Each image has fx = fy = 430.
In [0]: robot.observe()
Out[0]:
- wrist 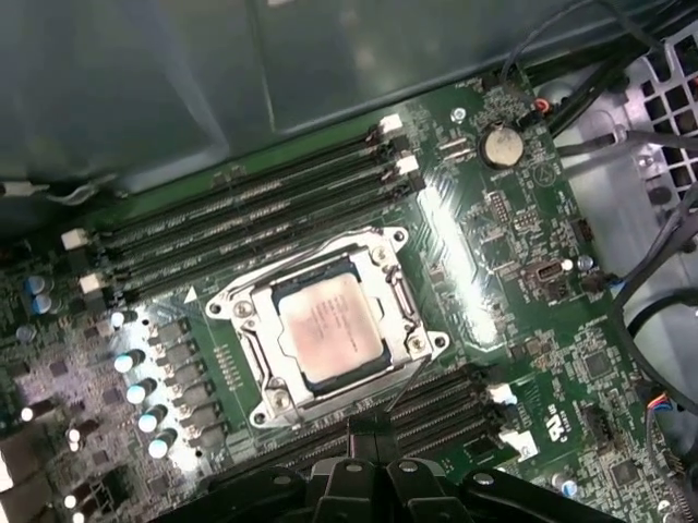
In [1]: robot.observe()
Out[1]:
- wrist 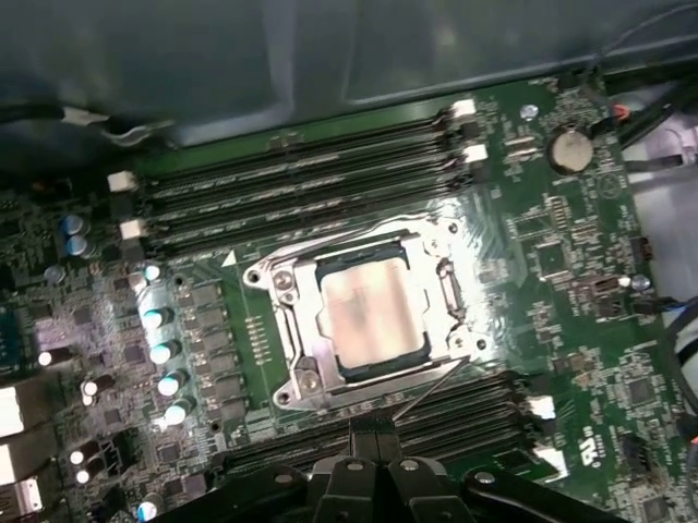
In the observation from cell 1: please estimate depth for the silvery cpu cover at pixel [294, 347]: 19.1 centimeters.
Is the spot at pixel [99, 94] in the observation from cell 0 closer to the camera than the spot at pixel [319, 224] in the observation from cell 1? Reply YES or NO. YES.
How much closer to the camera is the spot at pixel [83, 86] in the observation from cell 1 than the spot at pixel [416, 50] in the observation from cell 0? 3.7 centimeters.
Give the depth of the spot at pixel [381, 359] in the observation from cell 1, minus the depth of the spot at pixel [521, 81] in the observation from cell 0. -3.3 centimeters.
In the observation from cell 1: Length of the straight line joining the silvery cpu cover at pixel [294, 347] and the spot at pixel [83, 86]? 12.3 centimeters.
